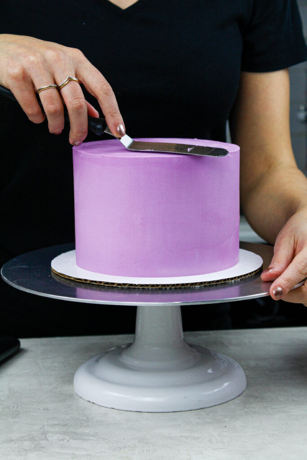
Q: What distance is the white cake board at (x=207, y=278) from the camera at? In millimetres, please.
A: 831 millimetres
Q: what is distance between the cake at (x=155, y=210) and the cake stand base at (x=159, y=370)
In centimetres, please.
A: 16.3 centimetres
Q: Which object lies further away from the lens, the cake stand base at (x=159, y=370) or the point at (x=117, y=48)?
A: the point at (x=117, y=48)
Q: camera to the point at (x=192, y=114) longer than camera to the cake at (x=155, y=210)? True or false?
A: true
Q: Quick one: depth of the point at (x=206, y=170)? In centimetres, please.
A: 83.9 centimetres
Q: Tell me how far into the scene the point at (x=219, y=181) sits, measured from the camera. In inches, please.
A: 33.6 inches
